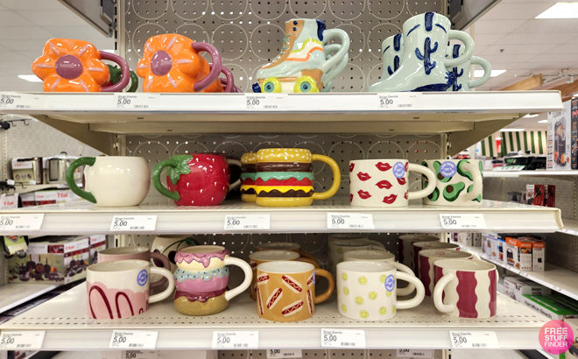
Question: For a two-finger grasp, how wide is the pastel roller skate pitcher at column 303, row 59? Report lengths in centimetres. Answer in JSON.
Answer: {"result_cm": 11.0}

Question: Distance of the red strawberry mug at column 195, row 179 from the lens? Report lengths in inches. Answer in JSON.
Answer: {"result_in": 24.8}

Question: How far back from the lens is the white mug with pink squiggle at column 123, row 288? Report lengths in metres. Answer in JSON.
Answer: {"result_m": 0.601}

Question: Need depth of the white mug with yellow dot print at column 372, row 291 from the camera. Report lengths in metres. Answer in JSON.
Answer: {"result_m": 0.593}

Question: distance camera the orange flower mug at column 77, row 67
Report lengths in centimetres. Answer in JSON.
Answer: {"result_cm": 60.5}

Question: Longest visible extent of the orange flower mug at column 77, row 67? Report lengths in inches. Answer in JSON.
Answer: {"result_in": 5.3}

